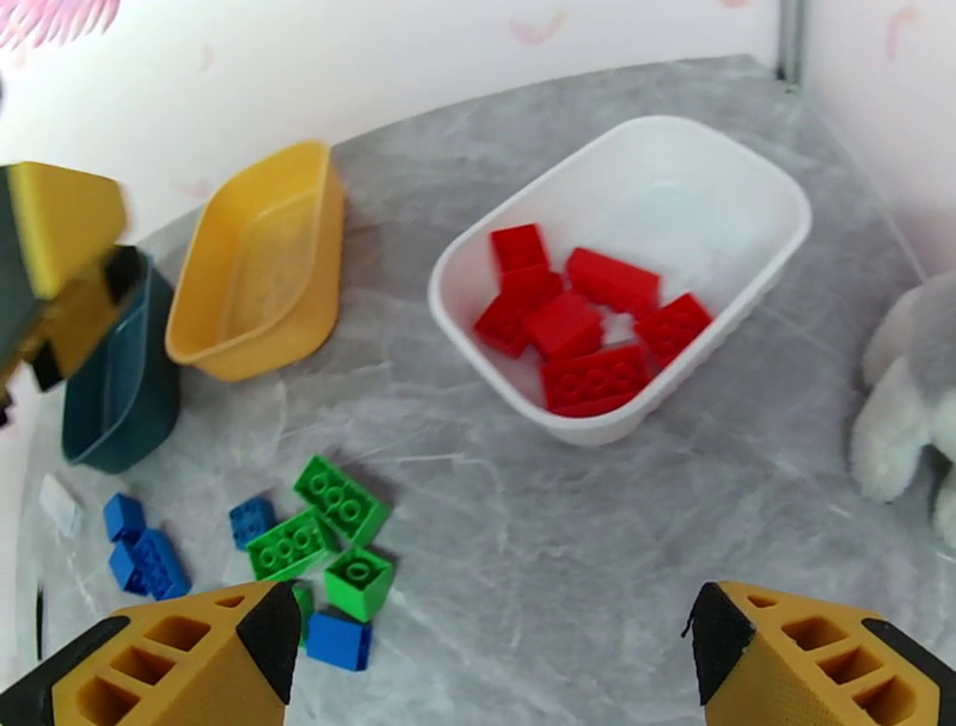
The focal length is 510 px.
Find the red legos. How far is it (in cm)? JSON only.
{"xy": [573, 321], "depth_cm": 30.6}
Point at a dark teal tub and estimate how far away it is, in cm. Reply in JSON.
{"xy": [120, 394], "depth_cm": 45.4}
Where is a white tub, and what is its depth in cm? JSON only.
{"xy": [764, 204], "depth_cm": 30.9}
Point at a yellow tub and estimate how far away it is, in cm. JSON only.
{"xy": [258, 270], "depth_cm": 46.6}
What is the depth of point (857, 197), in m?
0.331
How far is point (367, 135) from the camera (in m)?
0.539
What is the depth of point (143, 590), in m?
0.321
